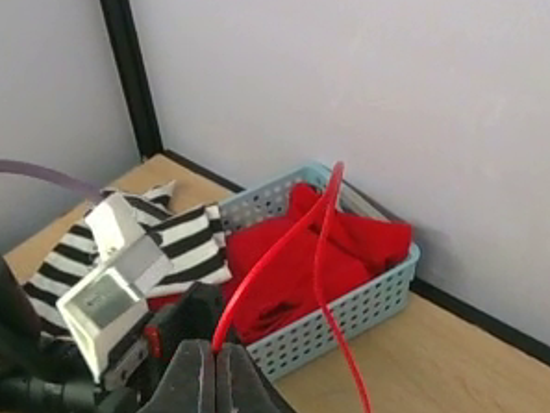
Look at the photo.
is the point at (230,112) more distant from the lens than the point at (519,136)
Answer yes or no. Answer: Yes
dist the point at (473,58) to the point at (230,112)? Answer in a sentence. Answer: The direct distance between the point at (473,58) and the point at (230,112) works out to 39.1 cm.
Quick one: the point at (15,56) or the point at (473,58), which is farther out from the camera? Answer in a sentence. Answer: As for the point at (473,58) and the point at (15,56), the farther away is the point at (15,56).
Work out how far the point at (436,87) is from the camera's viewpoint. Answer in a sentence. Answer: Judging by eye, the point at (436,87) is 70.7 cm from the camera.
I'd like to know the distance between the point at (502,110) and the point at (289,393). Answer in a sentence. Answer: Between the point at (502,110) and the point at (289,393), the distance is 34.5 cm.
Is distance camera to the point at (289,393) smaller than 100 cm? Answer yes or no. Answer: Yes
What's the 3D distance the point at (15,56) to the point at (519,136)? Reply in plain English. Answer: Straight-line distance, the point at (15,56) to the point at (519,136): 62.9 cm.
